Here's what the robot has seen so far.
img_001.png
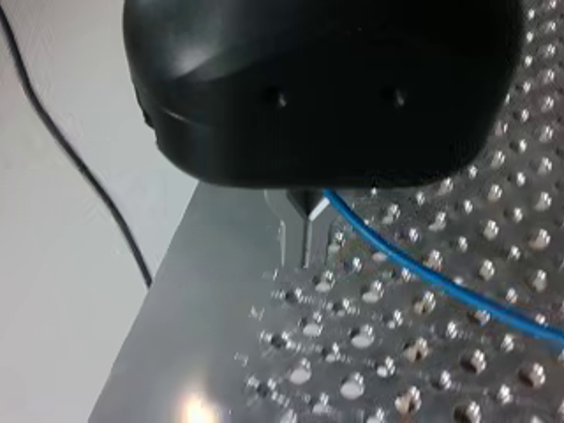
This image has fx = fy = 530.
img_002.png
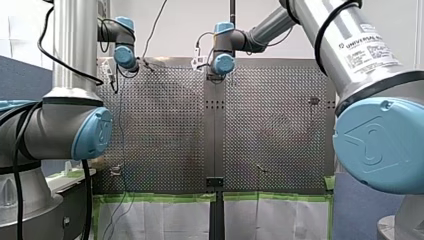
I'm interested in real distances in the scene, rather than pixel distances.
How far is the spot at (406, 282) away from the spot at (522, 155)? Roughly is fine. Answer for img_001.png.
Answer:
Approximately 86 millimetres
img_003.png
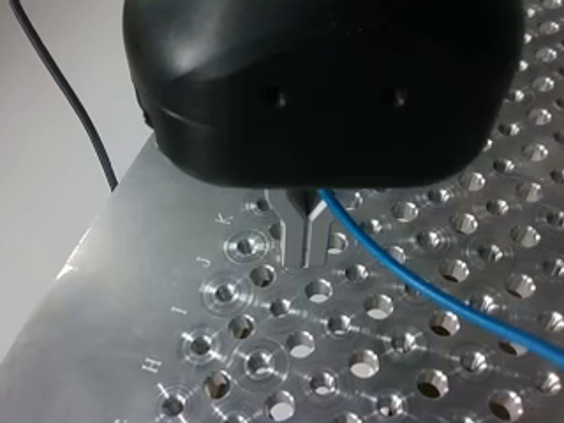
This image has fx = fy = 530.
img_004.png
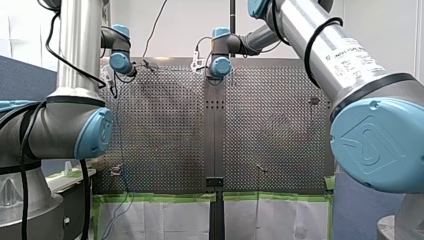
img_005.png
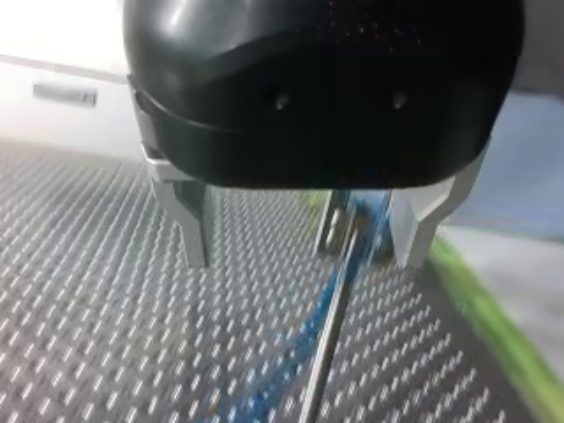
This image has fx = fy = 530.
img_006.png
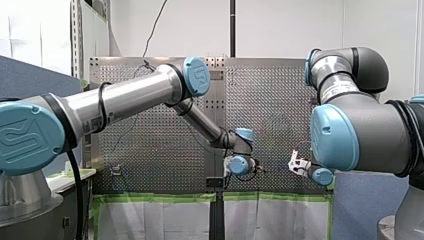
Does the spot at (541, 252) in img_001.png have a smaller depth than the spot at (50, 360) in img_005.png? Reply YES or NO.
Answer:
YES
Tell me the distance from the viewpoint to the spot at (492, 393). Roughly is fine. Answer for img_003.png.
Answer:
Approximately 156 millimetres
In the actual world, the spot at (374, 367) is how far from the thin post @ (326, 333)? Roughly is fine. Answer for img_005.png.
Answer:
Approximately 128 millimetres
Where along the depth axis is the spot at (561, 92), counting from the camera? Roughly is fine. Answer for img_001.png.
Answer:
Approximately 271 millimetres
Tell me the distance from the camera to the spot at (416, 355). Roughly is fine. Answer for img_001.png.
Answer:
Approximately 202 millimetres
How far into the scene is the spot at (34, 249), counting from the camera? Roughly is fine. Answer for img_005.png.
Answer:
Approximately 386 millimetres
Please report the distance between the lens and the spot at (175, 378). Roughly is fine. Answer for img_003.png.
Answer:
Approximately 166 millimetres
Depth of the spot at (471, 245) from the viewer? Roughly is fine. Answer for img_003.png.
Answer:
Approximately 185 millimetres
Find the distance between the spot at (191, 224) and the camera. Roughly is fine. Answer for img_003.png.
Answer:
Approximately 201 millimetres
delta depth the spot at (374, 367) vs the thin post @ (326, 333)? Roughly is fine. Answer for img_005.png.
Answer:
Approximately 113 millimetres
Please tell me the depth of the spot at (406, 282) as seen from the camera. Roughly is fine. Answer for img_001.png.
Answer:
Approximately 219 millimetres
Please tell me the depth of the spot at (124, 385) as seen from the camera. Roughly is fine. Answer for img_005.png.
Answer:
Approximately 271 millimetres
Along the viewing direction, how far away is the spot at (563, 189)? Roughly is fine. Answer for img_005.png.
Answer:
Approximately 855 millimetres
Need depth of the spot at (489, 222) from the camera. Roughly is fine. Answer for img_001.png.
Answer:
Approximately 231 millimetres
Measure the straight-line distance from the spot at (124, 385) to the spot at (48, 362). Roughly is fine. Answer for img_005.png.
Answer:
Approximately 42 millimetres
